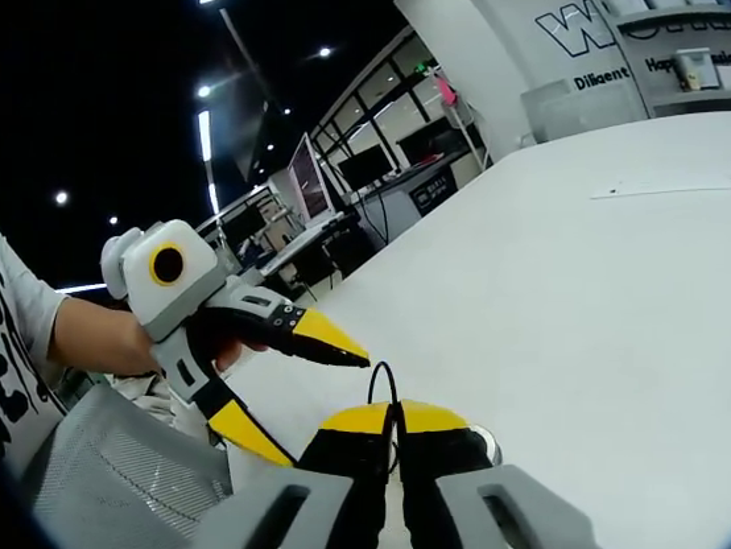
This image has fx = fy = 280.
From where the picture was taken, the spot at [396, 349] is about 0.287 meters away.
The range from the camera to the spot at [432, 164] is 2.072 meters.
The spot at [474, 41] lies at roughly 1.647 meters from the camera.
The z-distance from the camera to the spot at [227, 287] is 0.197 meters.
